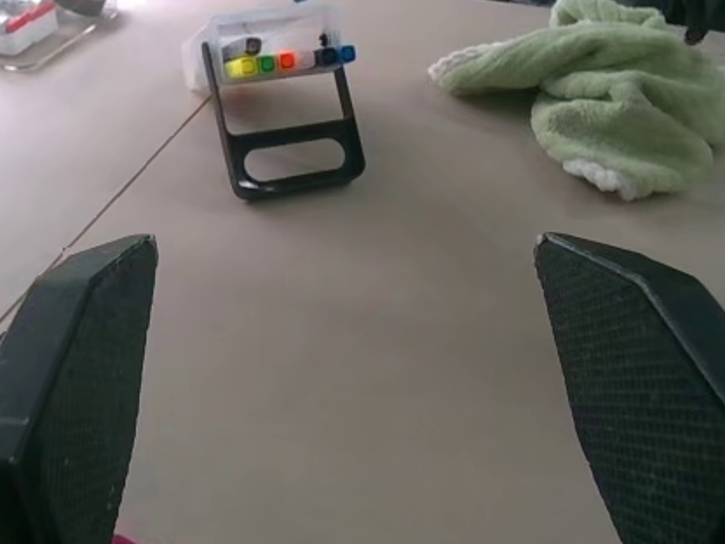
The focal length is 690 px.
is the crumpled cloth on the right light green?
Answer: yes, the crumpled cloth is light green.
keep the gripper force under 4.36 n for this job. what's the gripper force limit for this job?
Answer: 4.36 n
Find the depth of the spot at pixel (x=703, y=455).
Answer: Around 6.9 centimeters.
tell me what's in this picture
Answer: two dark gripper fingers frame a mostly bare table, with a clear box of colourful markers on a black frame at the back and a crumpled light green cloth on the right.
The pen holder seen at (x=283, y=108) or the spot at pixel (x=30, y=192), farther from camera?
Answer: The pen holder seen at (x=283, y=108).
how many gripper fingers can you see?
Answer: there are two gripper fingers in view.
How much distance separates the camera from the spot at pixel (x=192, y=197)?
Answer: Around 37.9 centimeters.
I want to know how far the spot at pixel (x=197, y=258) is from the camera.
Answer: Around 34.1 centimeters.
